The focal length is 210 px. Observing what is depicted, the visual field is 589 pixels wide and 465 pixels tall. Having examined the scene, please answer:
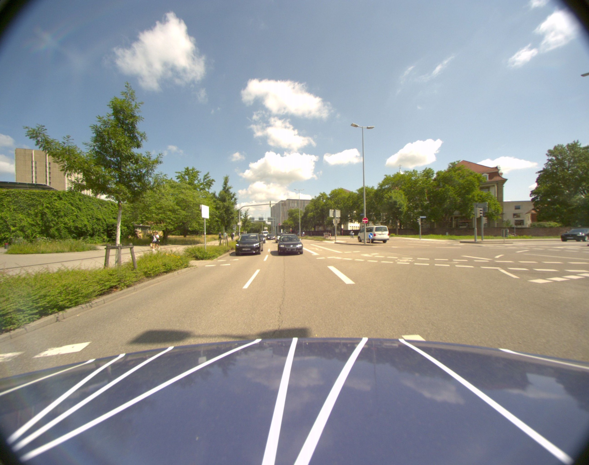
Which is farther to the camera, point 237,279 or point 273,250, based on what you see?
point 273,250

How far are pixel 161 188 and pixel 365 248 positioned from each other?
53.8 ft

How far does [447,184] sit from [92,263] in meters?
69.0

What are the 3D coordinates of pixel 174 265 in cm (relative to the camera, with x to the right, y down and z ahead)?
(-492, 125, 840)

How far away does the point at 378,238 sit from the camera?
22.0 m

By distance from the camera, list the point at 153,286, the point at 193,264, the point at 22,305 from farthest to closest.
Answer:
the point at 193,264 → the point at 153,286 → the point at 22,305

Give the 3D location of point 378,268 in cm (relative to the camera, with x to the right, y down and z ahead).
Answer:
(364, 147, 915)

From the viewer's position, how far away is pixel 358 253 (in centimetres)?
1484

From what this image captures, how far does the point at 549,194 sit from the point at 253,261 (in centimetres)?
7958

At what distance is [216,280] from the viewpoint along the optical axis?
7546 mm

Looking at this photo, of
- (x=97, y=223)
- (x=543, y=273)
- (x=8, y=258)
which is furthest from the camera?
(x=97, y=223)

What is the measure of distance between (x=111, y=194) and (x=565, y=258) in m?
19.1

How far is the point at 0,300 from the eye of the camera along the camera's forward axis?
3362mm

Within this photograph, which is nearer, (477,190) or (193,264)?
(193,264)

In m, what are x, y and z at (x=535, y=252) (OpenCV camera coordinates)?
(14.32, 1.08, 12.34)

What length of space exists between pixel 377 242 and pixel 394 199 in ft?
83.9

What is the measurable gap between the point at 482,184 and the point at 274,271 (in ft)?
208

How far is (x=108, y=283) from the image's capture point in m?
5.35

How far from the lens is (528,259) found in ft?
33.7

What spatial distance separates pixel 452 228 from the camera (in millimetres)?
53464

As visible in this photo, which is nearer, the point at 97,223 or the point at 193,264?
the point at 193,264

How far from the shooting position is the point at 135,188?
631 cm

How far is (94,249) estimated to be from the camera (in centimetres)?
1672
